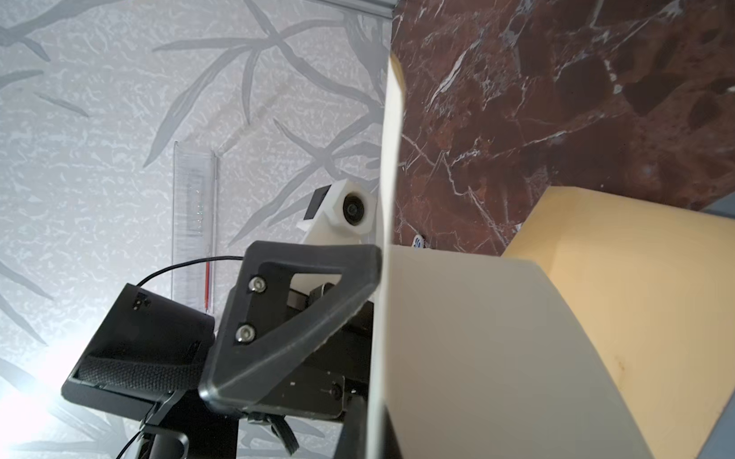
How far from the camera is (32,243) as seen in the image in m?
0.51

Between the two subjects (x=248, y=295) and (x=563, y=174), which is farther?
(x=563, y=174)

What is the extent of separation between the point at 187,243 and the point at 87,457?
0.44 meters

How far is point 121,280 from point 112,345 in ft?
1.67

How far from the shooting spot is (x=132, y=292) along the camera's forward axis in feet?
0.58

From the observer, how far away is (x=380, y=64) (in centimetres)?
65.9

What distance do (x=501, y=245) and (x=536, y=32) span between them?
18.6 cm

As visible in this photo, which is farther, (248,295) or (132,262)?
(132,262)

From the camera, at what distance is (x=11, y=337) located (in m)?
0.51

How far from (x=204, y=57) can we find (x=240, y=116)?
0.353 feet

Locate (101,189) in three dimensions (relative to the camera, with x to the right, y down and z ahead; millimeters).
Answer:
(-470, -65, 531)

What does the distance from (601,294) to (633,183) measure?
2.93 inches

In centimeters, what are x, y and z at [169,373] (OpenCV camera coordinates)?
(-11.4, 7.8, 17.1)

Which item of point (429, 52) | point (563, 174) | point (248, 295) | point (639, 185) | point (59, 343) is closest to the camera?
point (248, 295)

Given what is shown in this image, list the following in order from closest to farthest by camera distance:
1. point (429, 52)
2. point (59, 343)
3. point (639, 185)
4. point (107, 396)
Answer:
point (107, 396), point (639, 185), point (429, 52), point (59, 343)

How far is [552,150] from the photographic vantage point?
0.26 metres

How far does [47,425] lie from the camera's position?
543mm

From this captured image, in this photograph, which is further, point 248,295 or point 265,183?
point 265,183

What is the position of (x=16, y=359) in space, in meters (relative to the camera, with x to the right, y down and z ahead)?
(-0.617, 0.214, 0.518)

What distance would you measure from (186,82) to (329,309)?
61.4 centimetres

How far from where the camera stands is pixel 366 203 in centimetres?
21.7

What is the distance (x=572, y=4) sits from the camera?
0.815 feet

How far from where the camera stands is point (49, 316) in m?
0.53
